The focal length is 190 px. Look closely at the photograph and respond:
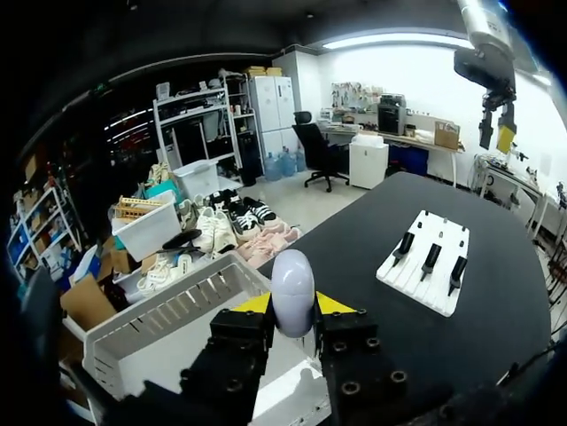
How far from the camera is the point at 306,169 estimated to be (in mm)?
3384

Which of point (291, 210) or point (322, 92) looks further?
point (322, 92)

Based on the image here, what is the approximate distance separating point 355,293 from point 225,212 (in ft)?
2.90

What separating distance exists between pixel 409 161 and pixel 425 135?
55.9cm

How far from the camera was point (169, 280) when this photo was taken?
0.58 metres

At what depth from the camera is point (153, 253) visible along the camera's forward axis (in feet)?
2.60

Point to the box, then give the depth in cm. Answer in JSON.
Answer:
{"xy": [187, 303], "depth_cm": 23.3}

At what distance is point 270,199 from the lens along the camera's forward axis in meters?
2.46

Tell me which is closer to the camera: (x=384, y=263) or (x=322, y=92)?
(x=384, y=263)

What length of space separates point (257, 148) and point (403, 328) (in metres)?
3.35

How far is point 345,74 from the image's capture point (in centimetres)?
271.0

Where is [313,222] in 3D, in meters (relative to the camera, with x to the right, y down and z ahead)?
(0.166, -0.012, 1.881)

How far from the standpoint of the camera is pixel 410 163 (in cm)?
238.1

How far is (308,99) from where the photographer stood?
321.0 cm

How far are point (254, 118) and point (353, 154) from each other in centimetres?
186.0

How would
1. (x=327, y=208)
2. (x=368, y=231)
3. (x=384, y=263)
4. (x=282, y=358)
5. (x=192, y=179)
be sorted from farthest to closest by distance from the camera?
(x=327, y=208), (x=192, y=179), (x=368, y=231), (x=384, y=263), (x=282, y=358)

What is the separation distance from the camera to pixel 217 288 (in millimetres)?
265

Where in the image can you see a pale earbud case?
[292,282]

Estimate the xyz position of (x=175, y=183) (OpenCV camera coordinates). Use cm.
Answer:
(-92.4, -30.8, 119.4)
